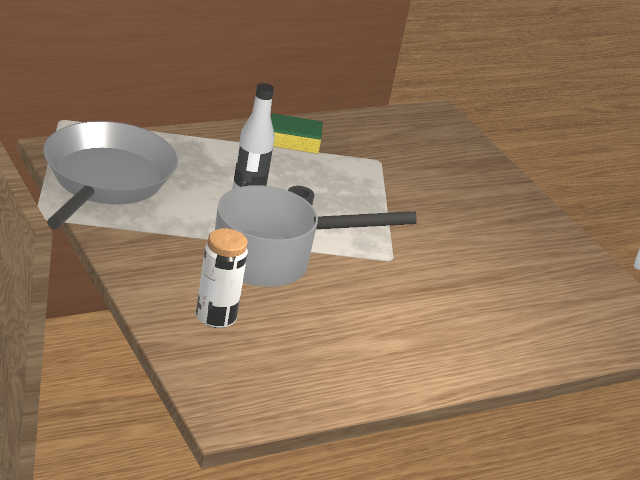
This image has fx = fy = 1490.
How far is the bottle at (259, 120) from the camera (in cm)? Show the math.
True size ≈ 18.8 cm
Edge pixels: (249, 185), (266, 84)
Size in pixels = sqrt((266 - 249)^2 + (185 - 84)^2) = 102 px
Distance = focal length * true size / size in pixels = 1490 * 18.8 / 102 = 274.6 cm
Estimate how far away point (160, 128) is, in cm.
287.3
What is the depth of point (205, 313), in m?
2.351
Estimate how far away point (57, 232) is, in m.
3.210
